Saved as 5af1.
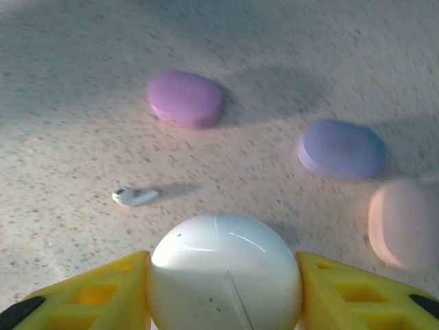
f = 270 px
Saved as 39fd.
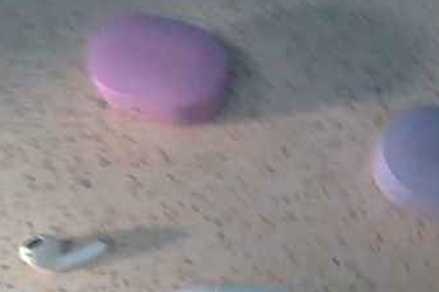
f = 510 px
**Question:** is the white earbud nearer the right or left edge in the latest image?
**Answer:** Left.

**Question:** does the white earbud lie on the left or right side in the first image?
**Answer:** Left.

